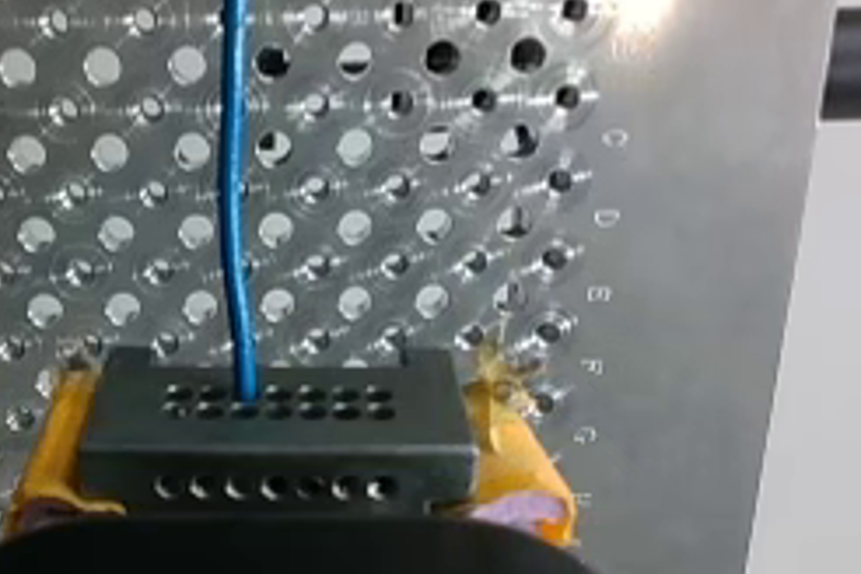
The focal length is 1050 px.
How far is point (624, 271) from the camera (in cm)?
29.1
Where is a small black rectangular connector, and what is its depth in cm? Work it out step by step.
Pixel: (351, 439)
Opposite edges: (86, 429), (471, 433)
Size in the image = √((471 - 86)² + (433 - 429)²) = 385 px
Real size ≈ 4.1 cm
Depth = focal length · real size / size in the image = 1050 · 4.1 / 385 = 11.2 cm
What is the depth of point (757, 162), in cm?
28.0
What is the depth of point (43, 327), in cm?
27.8
